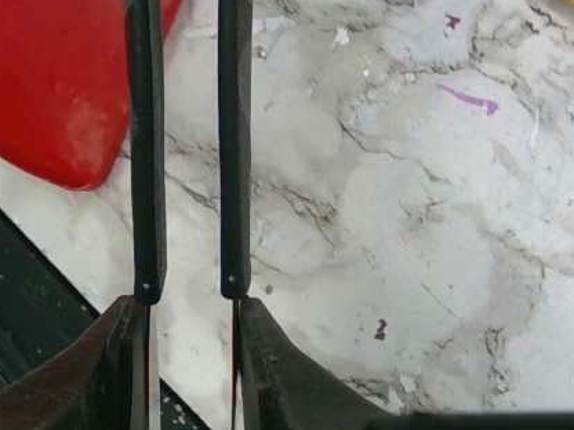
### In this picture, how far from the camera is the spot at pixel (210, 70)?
11.1 inches.

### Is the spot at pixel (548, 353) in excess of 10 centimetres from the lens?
Yes.

